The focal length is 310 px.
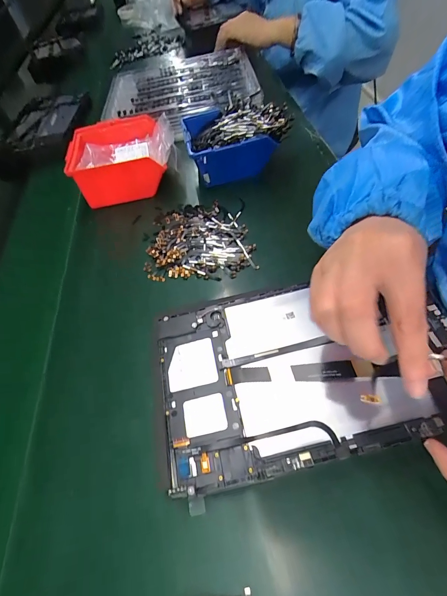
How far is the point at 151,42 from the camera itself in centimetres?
75.7

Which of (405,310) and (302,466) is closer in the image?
(405,310)

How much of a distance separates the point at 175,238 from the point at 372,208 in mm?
244

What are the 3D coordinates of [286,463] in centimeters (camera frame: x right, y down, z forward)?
(4.4, 11.5, 21.6)

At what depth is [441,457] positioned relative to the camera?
0.608ft

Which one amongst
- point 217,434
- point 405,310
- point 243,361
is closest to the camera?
point 405,310

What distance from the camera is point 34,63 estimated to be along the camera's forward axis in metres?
0.769

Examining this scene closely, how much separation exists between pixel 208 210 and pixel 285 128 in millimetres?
141

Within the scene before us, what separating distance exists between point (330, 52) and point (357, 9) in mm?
63

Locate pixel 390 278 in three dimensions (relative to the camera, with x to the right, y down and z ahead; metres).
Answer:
(0.095, -0.011, 0.176)

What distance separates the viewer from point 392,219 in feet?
0.718

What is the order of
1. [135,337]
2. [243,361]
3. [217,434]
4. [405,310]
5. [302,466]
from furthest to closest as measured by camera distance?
[135,337] > [243,361] > [217,434] > [302,466] > [405,310]

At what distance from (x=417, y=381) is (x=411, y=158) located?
18.3 cm

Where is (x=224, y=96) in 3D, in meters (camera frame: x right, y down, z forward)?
(0.002, -0.321, 0.494)

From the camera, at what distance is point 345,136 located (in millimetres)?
824

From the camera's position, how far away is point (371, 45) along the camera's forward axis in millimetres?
523

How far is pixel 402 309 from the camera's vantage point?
0.174 m

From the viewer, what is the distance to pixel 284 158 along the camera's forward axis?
577 millimetres

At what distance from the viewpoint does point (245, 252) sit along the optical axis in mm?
366

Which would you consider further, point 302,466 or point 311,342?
point 311,342

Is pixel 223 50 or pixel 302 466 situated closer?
pixel 302 466

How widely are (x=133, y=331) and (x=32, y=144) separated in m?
0.389

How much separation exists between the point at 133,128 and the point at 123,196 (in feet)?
0.372
